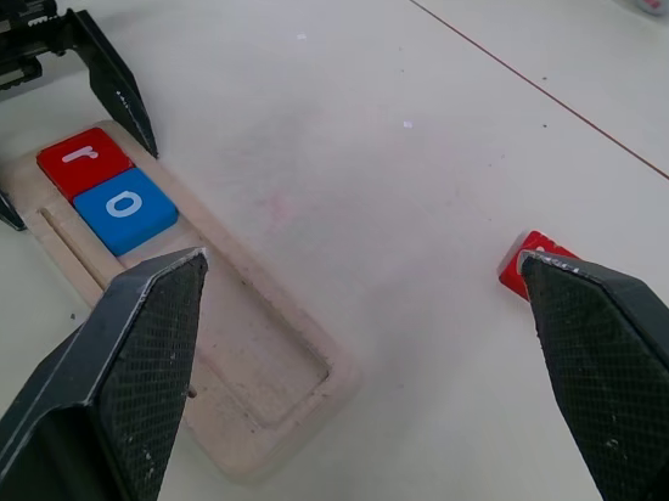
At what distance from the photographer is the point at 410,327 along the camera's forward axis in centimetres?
18.8

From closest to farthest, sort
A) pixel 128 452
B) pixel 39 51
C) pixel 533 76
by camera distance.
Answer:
pixel 128 452
pixel 39 51
pixel 533 76

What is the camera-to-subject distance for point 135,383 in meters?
0.07

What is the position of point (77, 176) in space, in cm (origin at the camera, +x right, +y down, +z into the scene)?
(-11.1, -3.2, 20.2)

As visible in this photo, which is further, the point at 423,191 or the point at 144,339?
the point at 423,191

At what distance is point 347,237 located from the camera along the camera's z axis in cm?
20.9

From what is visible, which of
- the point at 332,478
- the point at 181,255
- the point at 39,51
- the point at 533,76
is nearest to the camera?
the point at 181,255

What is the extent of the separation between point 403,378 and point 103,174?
0.15 m

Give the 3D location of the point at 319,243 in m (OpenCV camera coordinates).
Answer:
(-0.006, -0.003, 0.205)

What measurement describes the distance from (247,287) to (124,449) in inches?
5.00

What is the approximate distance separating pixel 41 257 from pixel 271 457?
0.12 m

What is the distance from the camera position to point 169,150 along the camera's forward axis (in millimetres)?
223

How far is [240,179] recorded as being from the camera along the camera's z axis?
219mm

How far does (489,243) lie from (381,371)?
81mm

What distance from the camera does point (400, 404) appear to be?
17.0 centimetres

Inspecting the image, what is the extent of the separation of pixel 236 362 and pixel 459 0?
0.963 feet

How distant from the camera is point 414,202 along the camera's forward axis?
0.22 m

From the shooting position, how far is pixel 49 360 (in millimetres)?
61

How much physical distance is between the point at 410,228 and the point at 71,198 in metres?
0.15

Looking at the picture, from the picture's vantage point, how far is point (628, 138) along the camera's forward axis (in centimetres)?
26.7

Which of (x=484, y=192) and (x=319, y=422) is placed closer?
(x=319, y=422)

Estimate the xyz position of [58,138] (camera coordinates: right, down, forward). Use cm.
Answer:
(-13.1, -5.4, 22.2)

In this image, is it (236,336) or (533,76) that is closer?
(236,336)
